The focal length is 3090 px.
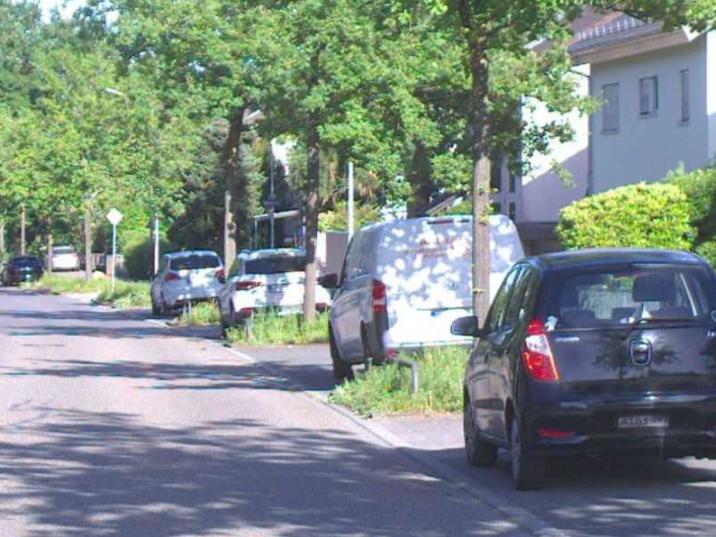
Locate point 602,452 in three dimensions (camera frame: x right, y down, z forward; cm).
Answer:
(156, 117, 1988)

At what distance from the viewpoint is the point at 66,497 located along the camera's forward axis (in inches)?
757

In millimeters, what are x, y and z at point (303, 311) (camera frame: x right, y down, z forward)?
(-955, 750, 54927)

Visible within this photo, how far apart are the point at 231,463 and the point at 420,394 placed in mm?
7025

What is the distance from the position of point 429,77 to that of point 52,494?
29293 millimetres

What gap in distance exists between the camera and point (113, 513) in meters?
18.1

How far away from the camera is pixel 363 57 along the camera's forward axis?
1936 inches

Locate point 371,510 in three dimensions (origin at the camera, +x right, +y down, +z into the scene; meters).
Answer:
(0.08, 1.45, 18.60)

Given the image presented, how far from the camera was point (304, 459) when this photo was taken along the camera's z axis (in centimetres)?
2309

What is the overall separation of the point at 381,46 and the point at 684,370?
29555 millimetres

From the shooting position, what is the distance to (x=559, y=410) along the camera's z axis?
65.0 ft

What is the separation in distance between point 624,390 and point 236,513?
2.86 m

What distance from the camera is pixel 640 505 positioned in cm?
1903

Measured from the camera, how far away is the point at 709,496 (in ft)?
63.4

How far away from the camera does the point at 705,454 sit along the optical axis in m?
20.2

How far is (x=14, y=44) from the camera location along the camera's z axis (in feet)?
223
